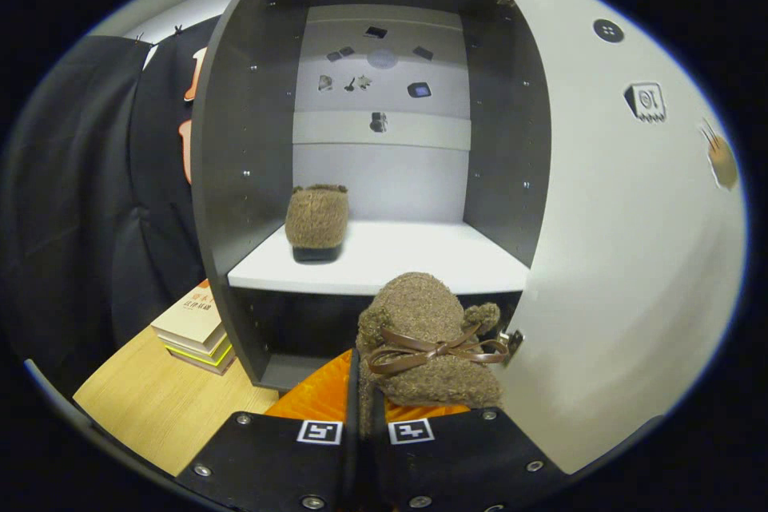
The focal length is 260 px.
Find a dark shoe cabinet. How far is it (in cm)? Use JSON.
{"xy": [228, 185], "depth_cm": 23.8}
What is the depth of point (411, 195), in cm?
48.5
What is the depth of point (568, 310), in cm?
18.5
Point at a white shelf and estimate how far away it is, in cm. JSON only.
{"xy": [420, 258], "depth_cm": 31.8}
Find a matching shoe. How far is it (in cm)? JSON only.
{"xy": [318, 221], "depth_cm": 26.8}
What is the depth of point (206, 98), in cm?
16.7
